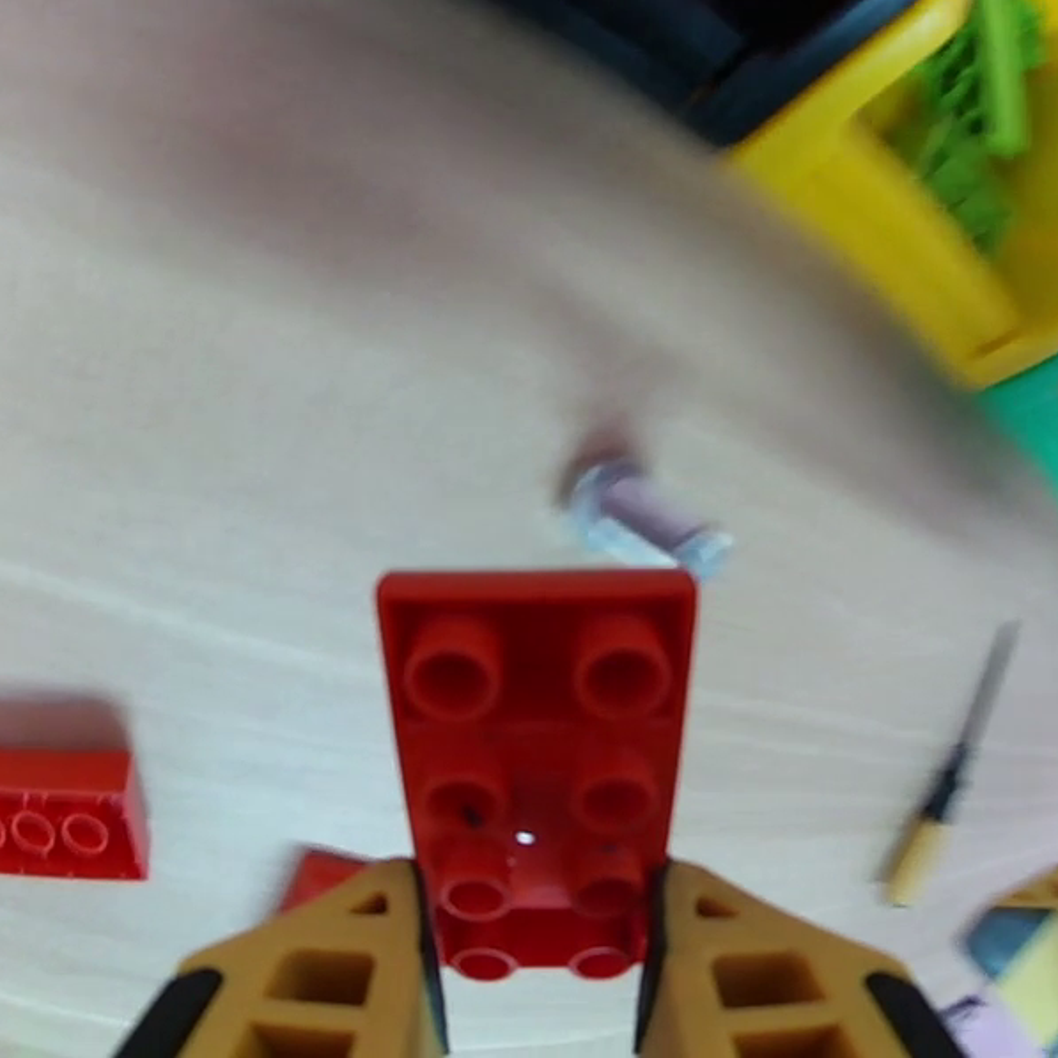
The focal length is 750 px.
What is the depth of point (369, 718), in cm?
19.7
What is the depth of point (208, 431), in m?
0.159
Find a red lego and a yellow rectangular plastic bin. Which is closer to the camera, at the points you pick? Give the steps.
Red lego: pixel (539, 684), depth ~ 7.6 cm
Yellow rectangular plastic bin: pixel (996, 314), depth ~ 18.0 cm
Compare the depths: 7.6 < 18.0
Answer: red lego
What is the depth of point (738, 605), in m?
0.232
